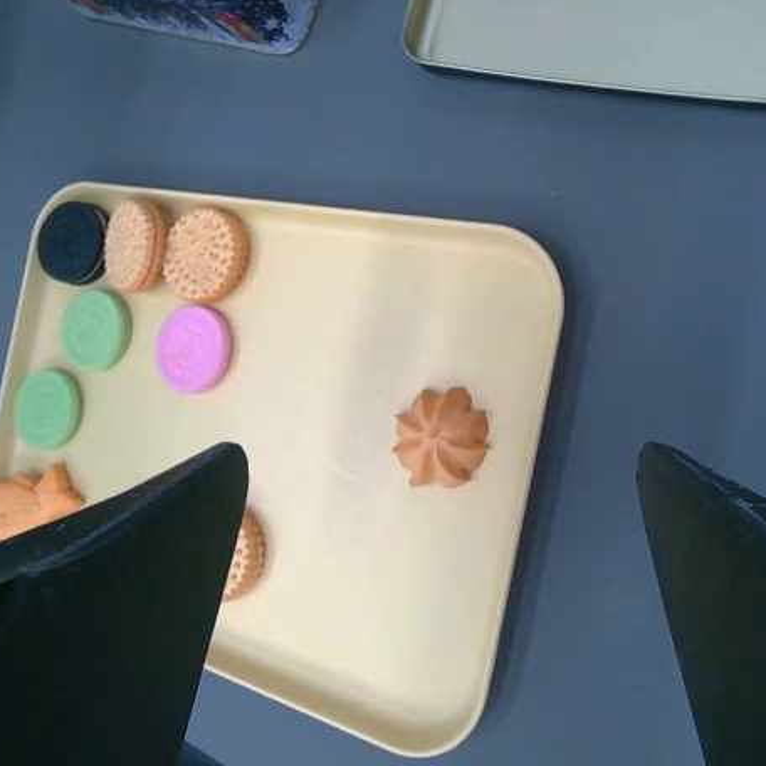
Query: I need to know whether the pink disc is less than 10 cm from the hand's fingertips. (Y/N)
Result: N.
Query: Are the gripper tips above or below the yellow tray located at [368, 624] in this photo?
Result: Above.
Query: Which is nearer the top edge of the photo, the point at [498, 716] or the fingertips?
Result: The fingertips.
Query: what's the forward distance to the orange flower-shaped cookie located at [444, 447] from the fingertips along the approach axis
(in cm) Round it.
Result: 7 cm.
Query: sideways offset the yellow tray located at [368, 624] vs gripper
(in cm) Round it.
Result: Left by 3 cm.
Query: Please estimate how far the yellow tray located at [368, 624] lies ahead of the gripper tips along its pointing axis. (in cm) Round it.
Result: 2 cm.
